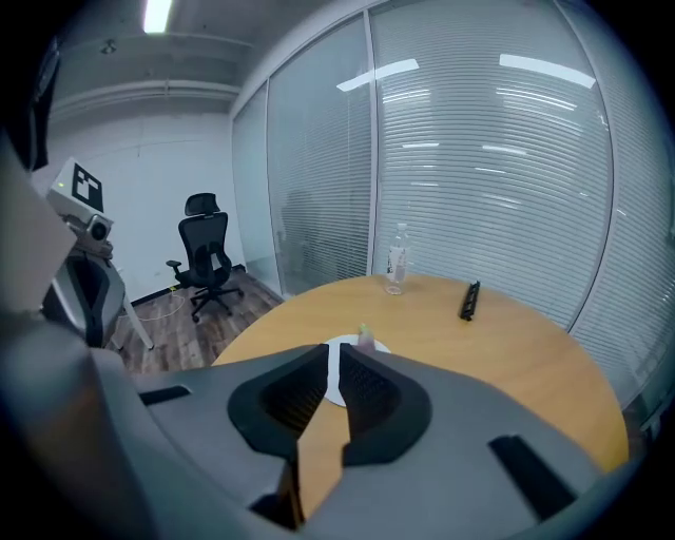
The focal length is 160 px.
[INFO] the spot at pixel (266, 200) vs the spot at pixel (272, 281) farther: the spot at pixel (272, 281)
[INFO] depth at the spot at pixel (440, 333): 13 inches
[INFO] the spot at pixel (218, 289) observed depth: 64 inches
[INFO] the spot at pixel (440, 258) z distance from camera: 25 inches
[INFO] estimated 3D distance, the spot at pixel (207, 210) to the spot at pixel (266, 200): 22 inches
